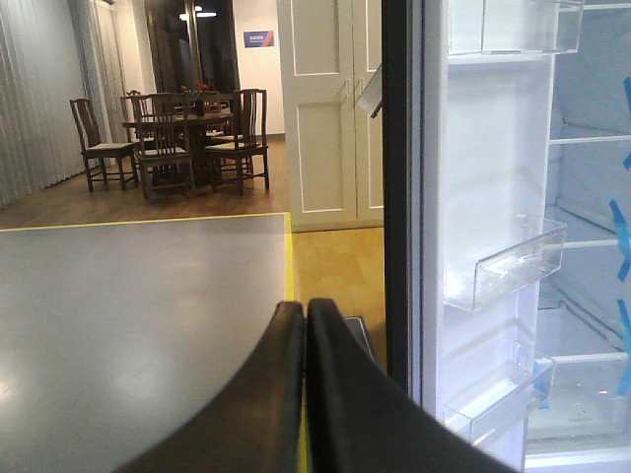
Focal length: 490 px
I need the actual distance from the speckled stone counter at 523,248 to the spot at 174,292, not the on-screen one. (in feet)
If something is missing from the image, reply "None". None
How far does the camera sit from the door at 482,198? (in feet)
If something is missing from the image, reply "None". roughly 2.8 ft
